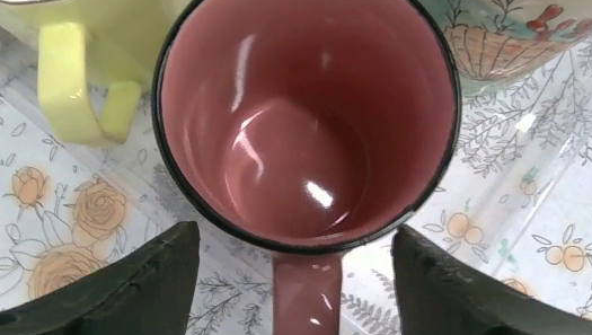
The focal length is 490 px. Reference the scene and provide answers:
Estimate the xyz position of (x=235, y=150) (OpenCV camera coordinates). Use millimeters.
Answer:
(-22, -6, 176)

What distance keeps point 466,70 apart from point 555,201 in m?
0.09

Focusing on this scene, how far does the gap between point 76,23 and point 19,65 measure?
12.7cm

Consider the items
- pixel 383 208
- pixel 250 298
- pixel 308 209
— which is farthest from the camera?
pixel 250 298

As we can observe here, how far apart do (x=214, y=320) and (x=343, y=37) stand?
15.2 centimetres

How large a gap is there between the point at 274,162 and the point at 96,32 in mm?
78

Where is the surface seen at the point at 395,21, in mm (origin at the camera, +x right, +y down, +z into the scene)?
(30, -43, 145)

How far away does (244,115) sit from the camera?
176 millimetres

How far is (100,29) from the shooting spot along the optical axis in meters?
0.17

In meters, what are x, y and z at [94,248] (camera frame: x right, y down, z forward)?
(-0.101, 0.041, 0.243)

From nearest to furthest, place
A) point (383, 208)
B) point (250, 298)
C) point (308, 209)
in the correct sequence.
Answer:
point (383, 208) → point (308, 209) → point (250, 298)

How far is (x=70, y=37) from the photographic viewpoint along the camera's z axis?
15.7 cm

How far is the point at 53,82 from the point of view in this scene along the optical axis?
0.501 ft

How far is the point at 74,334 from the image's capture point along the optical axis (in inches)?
2.73

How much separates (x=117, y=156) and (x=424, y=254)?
0.19 meters

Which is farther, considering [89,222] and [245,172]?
[89,222]

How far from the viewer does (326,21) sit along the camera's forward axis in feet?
0.51

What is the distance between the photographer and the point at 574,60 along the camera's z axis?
265mm

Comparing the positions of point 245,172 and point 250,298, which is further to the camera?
point 250,298

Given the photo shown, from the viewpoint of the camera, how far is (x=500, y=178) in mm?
251

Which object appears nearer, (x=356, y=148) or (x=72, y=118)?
(x=72, y=118)

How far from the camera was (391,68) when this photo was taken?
15.4 cm

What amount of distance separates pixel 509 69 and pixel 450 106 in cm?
9.6
